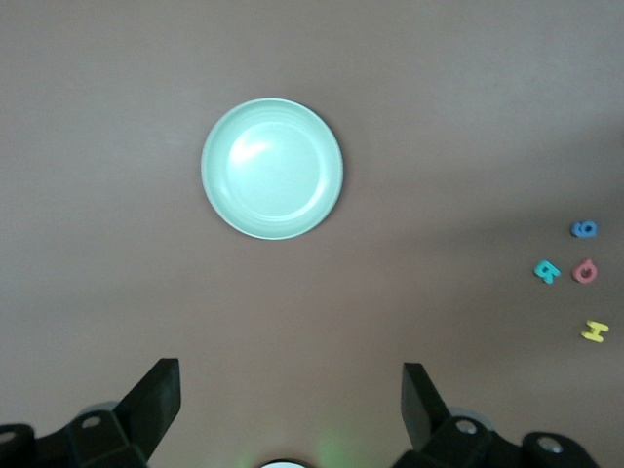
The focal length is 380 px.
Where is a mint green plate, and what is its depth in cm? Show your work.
Position in the image: (271, 160)
Endpoints: (201, 169), (342, 169)
Size in the image = 342 - 201 = 141 px
Real size ≈ 20.2 cm
Distance from the camera = focal length * real size / size in the image = 380 * 20.2 / 141 = 54.4 cm
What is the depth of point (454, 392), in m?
0.65
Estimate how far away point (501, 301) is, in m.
0.61
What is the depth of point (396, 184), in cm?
56.7
